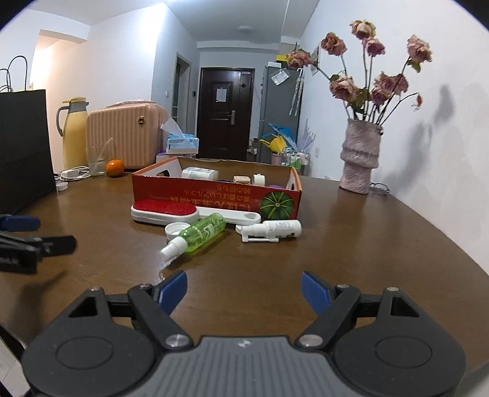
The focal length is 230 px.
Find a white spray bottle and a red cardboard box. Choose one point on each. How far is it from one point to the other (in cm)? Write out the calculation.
White spray bottle: pixel (272, 231), depth ≈ 34.1 cm
Red cardboard box: pixel (214, 195), depth ≈ 39.2 cm
Offset across the image ≈ 11.1 cm
Depth offset = 39.2 - 34.1 = 5.1 cm
Total distance = √(offset across the image² + depth offset²) = √(11.1² + 5.1²) = 12.2 cm
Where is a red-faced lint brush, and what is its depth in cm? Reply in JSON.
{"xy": [165, 211], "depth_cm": 35.5}
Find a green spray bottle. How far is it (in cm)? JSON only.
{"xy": [199, 234], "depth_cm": 30.4}
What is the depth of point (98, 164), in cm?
63.0
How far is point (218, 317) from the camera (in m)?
0.206
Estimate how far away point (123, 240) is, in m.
0.313
